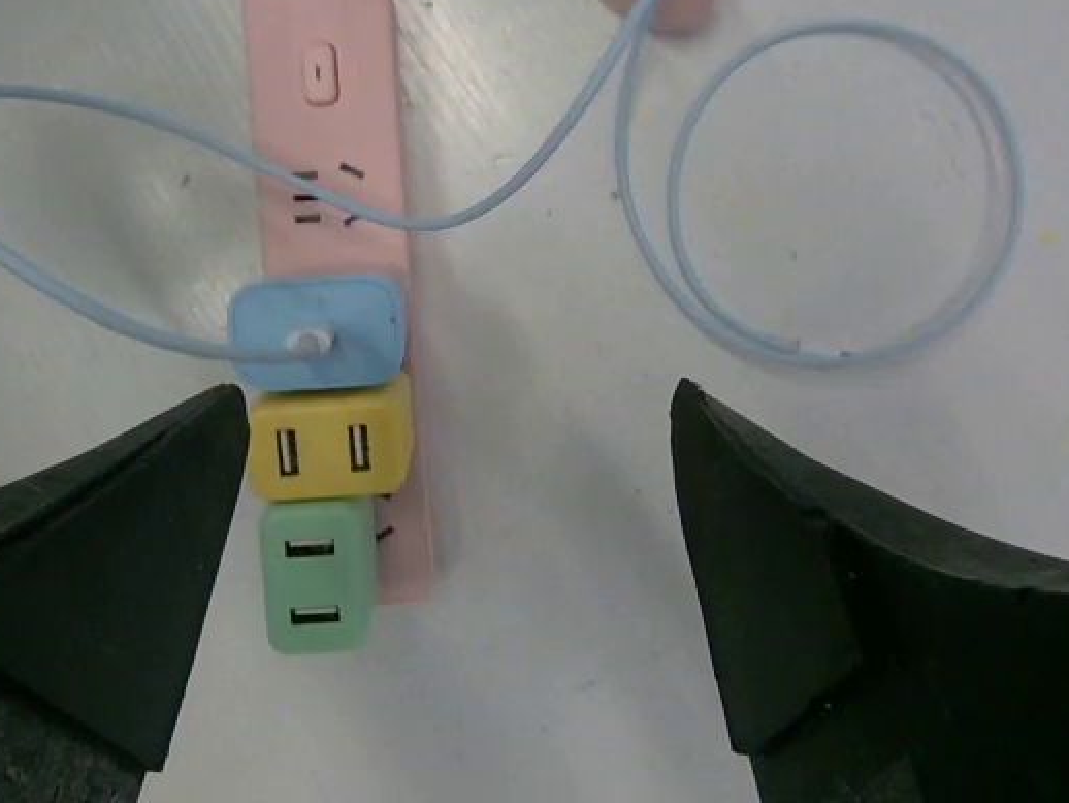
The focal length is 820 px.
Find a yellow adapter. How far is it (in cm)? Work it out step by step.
Location: (331, 442)
Edges: (326, 393), (336, 498)
Apparent size = √((336 - 326)² + (498 - 393)²) = 105 px
Physical size ≈ 2.6 cm
Depth = focal length · physical size / apparent size = 820 · 2.6 / 105 = 20.3 cm
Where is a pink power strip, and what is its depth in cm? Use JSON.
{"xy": [316, 3], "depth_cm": 23.7}
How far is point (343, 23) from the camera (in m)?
0.238
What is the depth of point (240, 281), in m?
0.270
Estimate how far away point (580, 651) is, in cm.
28.4
